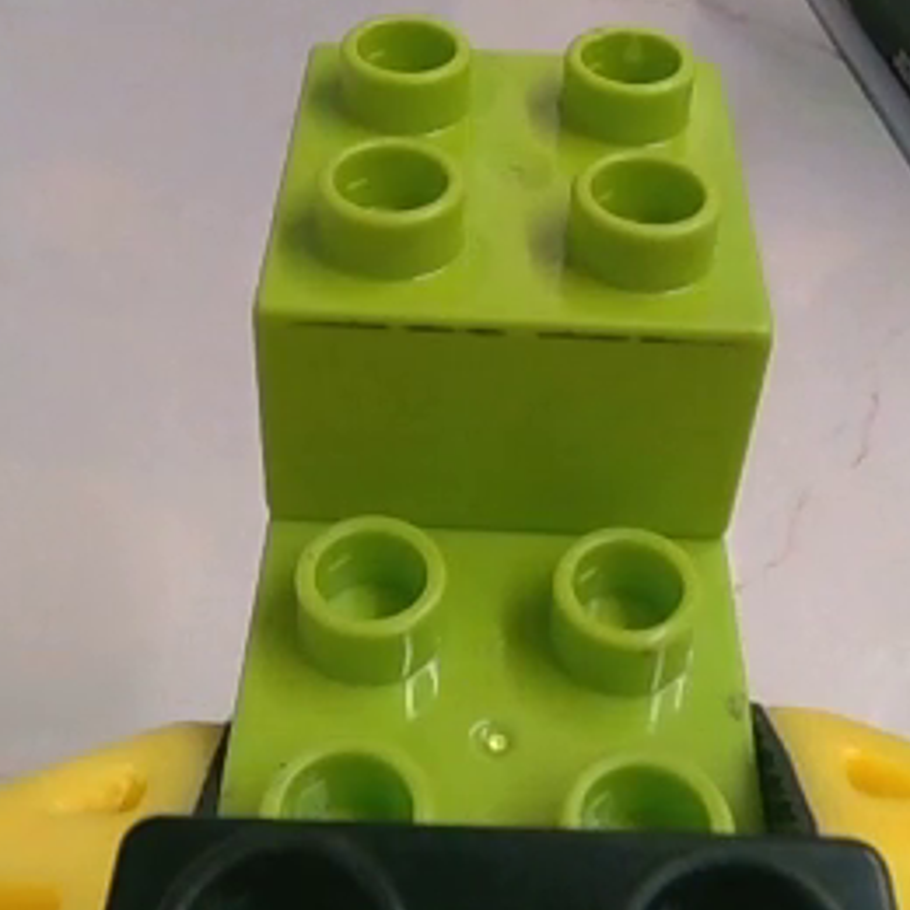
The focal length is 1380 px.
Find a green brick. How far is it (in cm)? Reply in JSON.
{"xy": [435, 673], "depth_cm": 8.4}
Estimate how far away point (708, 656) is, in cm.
8.6
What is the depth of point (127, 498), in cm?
23.3
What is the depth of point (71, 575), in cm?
21.9
